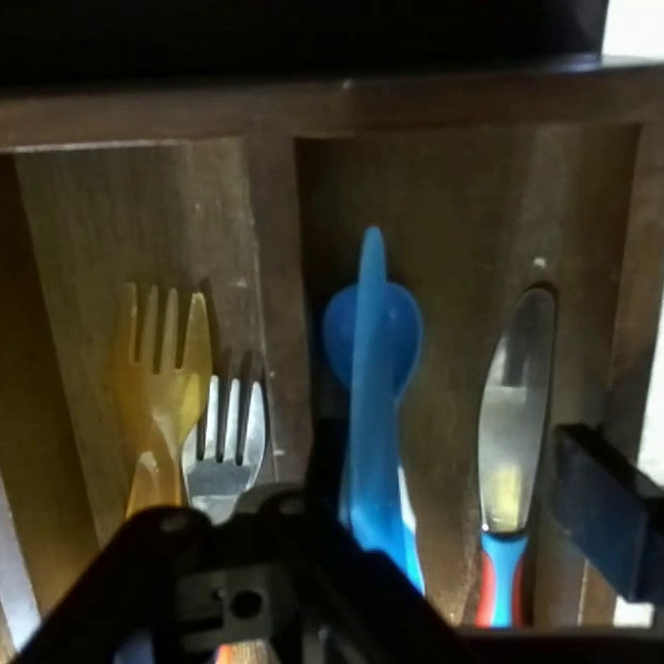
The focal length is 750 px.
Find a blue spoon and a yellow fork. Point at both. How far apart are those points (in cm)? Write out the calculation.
Blue spoon: at (371, 314), depth ≈ 17.3 cm
Yellow fork: at (158, 375), depth ≈ 19.6 cm
Gap across the image ≈ 5.6 cm
Depth gap = 19.6 − 17.3 = 2.3 cm
Total distance = √(gap across the image² + depth gap²) = √(5.6² + 2.3²) = 6.1 cm
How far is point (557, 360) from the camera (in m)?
0.182
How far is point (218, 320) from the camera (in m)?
0.194
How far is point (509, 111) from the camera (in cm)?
12.9
